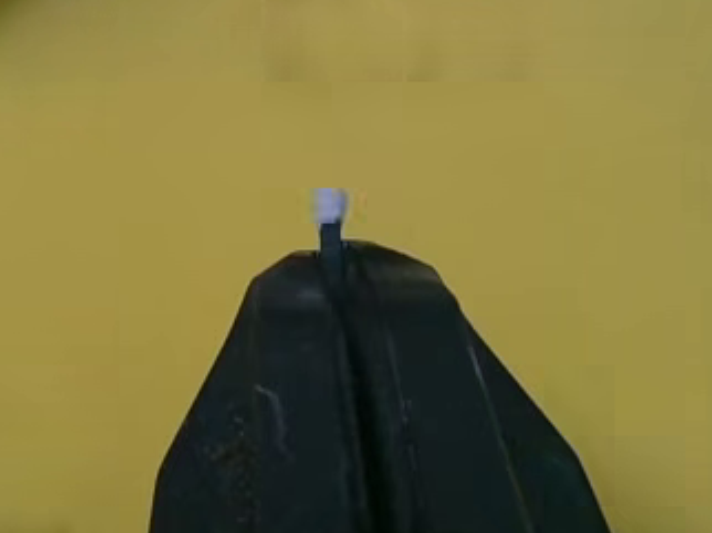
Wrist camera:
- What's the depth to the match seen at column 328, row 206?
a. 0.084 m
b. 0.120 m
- b
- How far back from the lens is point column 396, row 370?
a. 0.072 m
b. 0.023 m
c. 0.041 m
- a
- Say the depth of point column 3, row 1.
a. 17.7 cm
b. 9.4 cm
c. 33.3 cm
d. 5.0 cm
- a
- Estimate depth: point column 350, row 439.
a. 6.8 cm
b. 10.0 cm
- a
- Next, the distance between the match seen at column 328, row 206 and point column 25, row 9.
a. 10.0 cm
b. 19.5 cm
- a
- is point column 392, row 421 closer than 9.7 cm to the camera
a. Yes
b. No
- a
